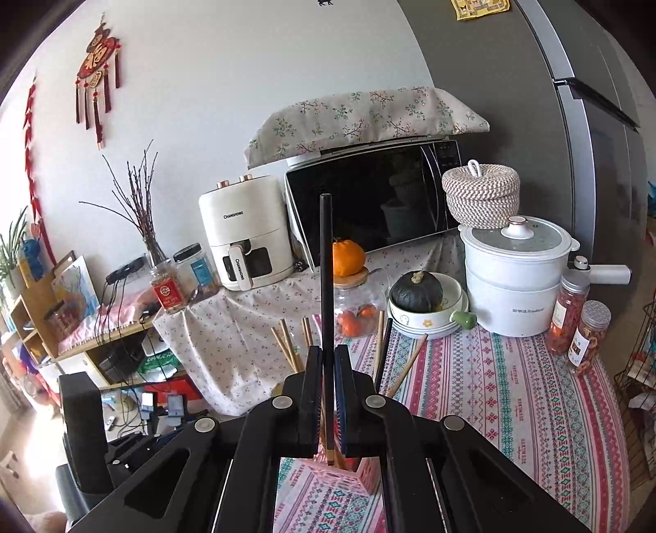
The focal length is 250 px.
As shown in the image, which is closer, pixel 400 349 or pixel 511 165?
pixel 400 349

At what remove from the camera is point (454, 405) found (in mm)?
320

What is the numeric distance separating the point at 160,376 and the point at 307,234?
2.355ft

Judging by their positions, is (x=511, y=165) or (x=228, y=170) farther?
(x=228, y=170)

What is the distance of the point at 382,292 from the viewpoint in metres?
0.54

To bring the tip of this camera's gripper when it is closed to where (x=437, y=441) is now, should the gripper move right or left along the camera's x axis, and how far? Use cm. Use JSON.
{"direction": "right", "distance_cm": 3.2}

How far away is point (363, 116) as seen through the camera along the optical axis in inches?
17.72

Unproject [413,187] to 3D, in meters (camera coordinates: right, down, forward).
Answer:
(0.205, -0.248, 0.561)

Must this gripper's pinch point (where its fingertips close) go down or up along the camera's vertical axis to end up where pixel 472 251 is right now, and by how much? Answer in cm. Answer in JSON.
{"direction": "up", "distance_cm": 10.0}

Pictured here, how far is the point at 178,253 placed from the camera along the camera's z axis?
0.64 m

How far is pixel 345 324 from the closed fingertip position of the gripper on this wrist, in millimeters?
405

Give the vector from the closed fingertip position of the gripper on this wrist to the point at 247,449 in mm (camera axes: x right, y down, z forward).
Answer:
(-24, 7, -73)

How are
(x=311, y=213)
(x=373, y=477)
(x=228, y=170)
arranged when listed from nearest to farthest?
(x=373, y=477)
(x=311, y=213)
(x=228, y=170)

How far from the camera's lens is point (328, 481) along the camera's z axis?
24.5cm

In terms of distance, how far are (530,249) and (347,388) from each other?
40.0 centimetres

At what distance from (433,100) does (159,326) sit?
0.99 m

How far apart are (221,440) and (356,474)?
19.1cm

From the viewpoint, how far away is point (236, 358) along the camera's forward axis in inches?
27.90

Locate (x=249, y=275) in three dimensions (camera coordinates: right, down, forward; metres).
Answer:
(-0.196, -0.032, 0.594)

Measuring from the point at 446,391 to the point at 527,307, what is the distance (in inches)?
7.77

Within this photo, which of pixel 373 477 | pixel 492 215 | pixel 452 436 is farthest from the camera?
pixel 492 215

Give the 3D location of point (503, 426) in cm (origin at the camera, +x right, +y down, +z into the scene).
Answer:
(24.5, 19.4, 25.4)

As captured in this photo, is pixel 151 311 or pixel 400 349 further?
pixel 151 311

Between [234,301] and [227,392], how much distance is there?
27.9 centimetres

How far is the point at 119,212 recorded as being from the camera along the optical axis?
2.415ft

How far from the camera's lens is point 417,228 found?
60.9 cm

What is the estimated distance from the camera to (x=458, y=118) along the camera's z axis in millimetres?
447
